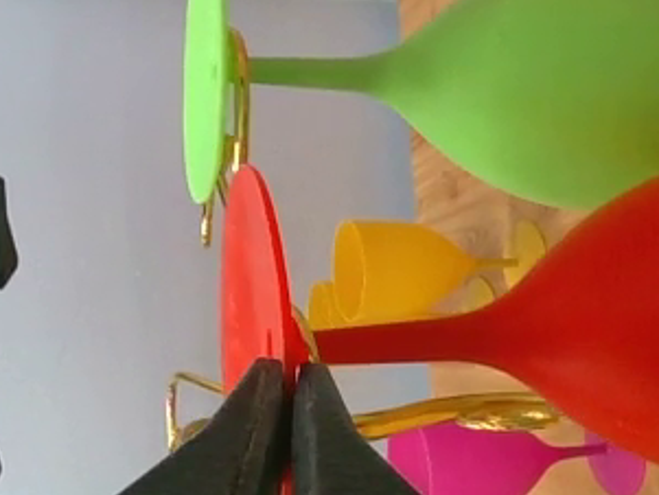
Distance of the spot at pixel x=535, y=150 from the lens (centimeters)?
Estimated at 25.3 cm.
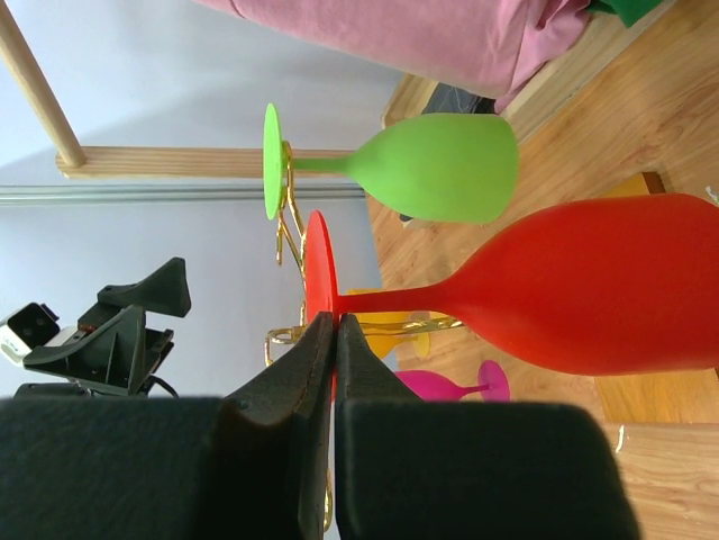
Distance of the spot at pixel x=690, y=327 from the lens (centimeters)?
Estimated at 15.4 cm.
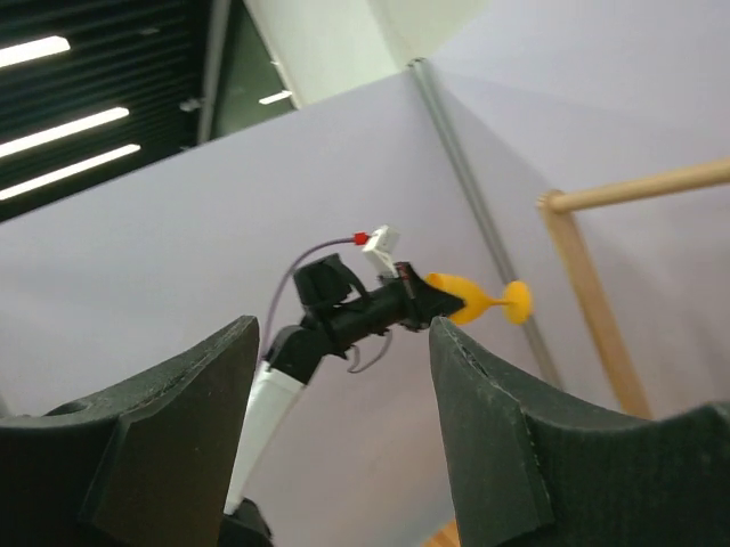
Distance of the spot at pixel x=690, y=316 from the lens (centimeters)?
Estimated at 75.2 cm.
